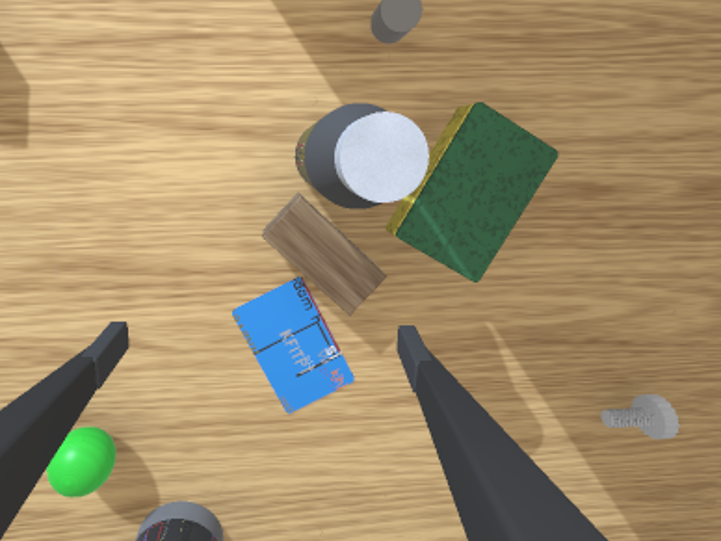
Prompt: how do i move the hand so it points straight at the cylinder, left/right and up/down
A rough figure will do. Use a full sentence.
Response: Lining up the fingers on the cylinder means moving them 65 millimeters to the right and 113 millimeters up.

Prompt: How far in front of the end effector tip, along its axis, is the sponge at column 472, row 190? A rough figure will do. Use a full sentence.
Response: The along-axis distance from the fingertips to the sponge at column 472, row 190 works out to 145 millimeters.

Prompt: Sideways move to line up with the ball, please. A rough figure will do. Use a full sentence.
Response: The left/right displacement of the ball relative to the tool tip is 122 millimeters to the left.

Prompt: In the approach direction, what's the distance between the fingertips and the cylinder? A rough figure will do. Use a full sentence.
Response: The forward distance from the fingertips along the tool axis to the cylinder is 156 millimeters.

